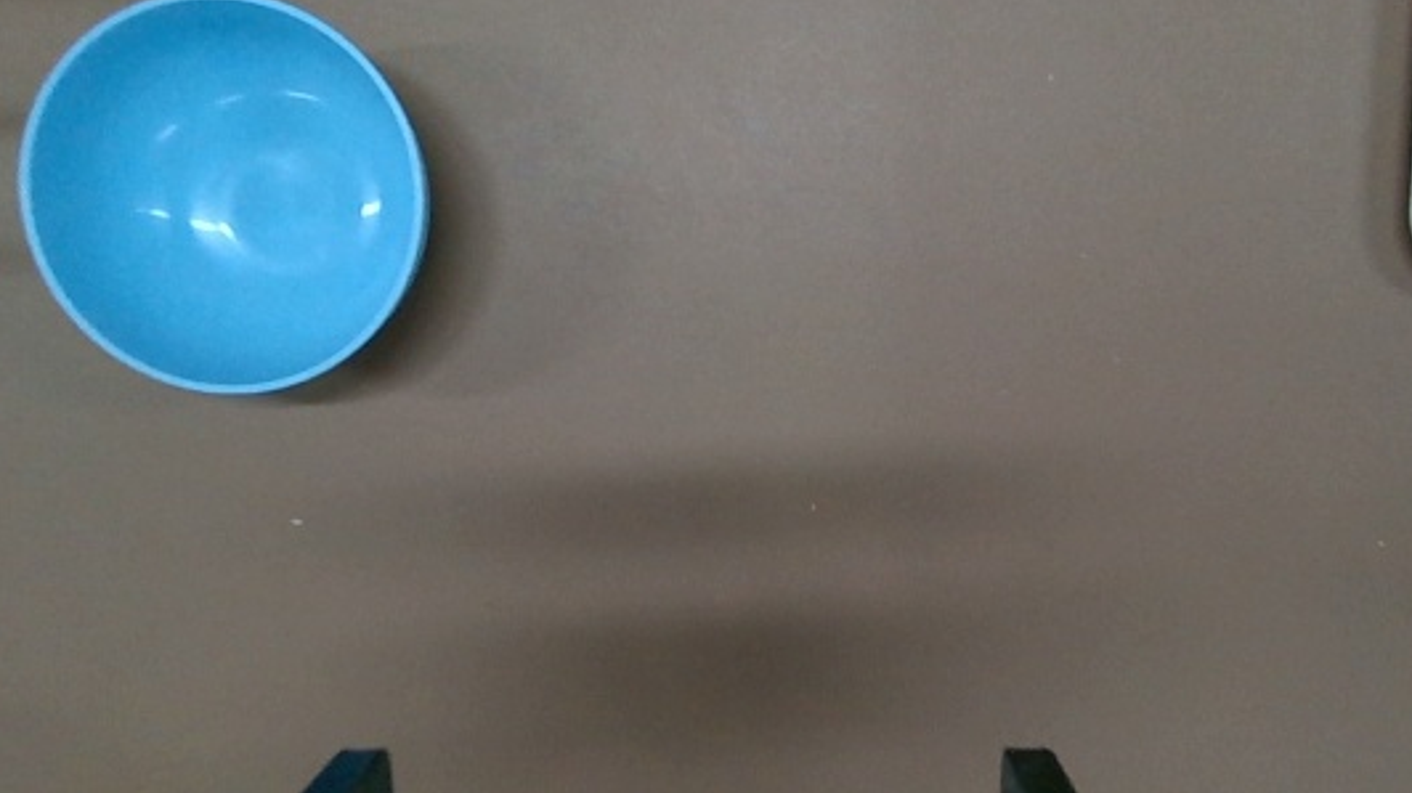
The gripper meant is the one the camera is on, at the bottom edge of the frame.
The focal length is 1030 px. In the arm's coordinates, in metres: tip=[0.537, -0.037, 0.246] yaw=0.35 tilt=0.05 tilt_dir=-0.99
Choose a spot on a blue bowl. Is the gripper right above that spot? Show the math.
Blue bowl: at (221, 173)
Where the gripper would land: (732, 455)
Error right in the image ≈ -0.186 m
Error up in the image ≈ 0.112 m
Image right, in the arm's axes = (cos(yaw), sin(yaw)) = (cos(0.35), sin(0.35)) = (0.939, 0.343)
Image up, in the arm's axes = (-sin(yaw), cos(yaw)) = (-0.343, 0.939)
Move = error right × image right + error up × image up = -0.186 × (0.939, 0.343) + 0.112 × (-0.343, 0.939) = (-0.213, 0.041) m
Goal = tip + move = (0.537, -0.037) + (-0.213, 0.041) = (0.324, 0.004) m
Distance to move = √((-0.213)² + 0.041²) = 0.217 m
Lined up (within 0.02 m)? 0.217 ≥ 0.02, so no
